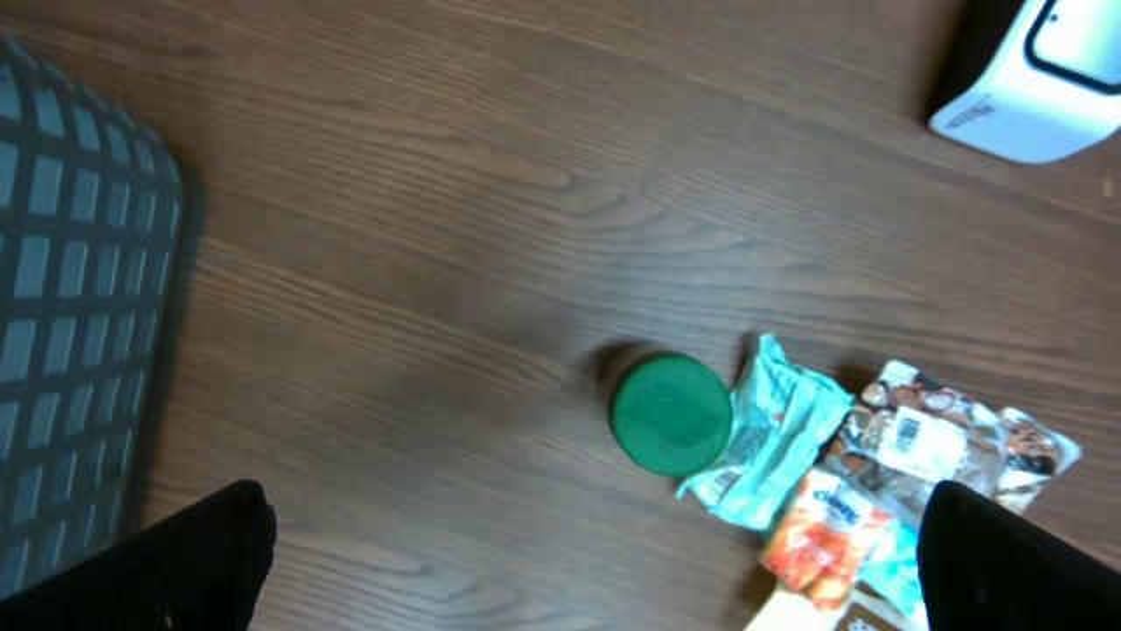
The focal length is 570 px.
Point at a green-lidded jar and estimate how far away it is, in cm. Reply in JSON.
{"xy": [671, 402], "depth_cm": 30.8}
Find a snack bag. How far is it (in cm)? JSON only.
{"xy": [831, 528], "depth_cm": 33.8}
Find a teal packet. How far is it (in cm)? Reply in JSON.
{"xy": [792, 404], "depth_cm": 35.5}
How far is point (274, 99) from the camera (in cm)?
38.1
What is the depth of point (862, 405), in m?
0.36
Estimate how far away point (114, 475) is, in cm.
33.3
